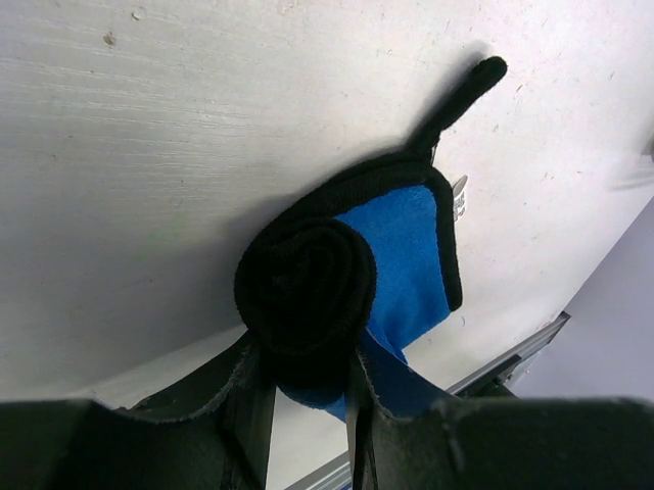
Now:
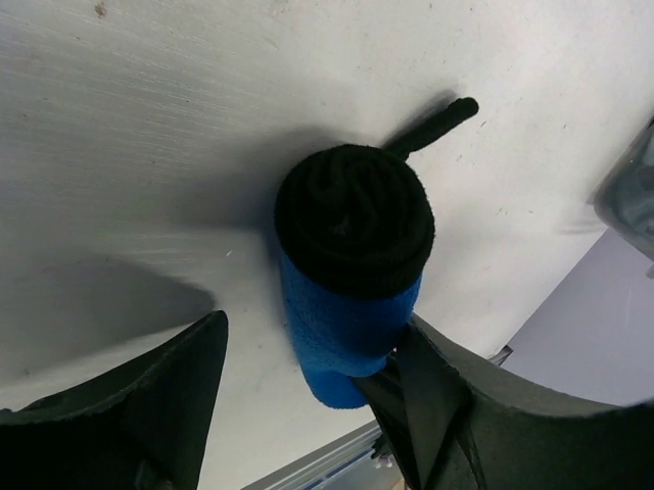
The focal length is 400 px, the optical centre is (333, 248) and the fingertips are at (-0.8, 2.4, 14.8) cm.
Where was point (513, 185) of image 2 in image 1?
[557, 147]
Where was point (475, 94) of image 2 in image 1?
[505, 55]
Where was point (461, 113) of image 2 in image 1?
[490, 80]
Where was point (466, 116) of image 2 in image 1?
[495, 82]
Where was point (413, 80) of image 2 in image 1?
[437, 54]
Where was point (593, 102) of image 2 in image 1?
[643, 43]
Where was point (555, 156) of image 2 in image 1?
[602, 109]
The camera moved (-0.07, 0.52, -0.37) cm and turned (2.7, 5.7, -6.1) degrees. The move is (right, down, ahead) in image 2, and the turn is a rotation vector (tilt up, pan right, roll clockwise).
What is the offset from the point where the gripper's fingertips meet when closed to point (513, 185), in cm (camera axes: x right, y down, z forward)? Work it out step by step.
In image 1: (557, 147)
Lens distortion: small
Corrected for the turn = (557, 147) rotated by (-2.7, -5.7, 6.1) degrees = (513, 192)
Disparity in y = 192 - 185 = 7 px, too small to triangulate
Estimated depth ≈ 26.0 cm
Right of the camera = (x - centre x) * depth / focal length = (513 - 333) * 26.0 / 400 = 11.7 cm
Down from the camera = (y - centre y) * depth / focal length = (185 - 248) * 26.0 / 400 = -4.1 cm
From the fingertips = (right, down, depth) - fingertips = (11.7, -4.1, 26.0) - (-0.8, 2.4, 14.8) = (12.5, -6.5, 11.2) cm
Between the fingers? no
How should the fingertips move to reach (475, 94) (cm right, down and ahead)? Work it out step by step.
In image 1: (505, 55)
Lens distortion: small, but there's too little parallax to triangulate reliably
Estimated depth ≈ 16.9 cm
Right of the camera = (x - centre x) * depth / focal length = (475 - 333) * 16.9 / 400 = 6.0 cm
Down from the camera = (y - centre y) * depth / focal length = (94 - 248) * 16.9 / 400 = -6.5 cm
From the fingertips = (right, down, depth) - fingertips = (6.0, -6.5, 16.9) - (-0.8, 2.4, 14.8) = (6.8, -8.9, 2.1) cm
Between the fingers? no
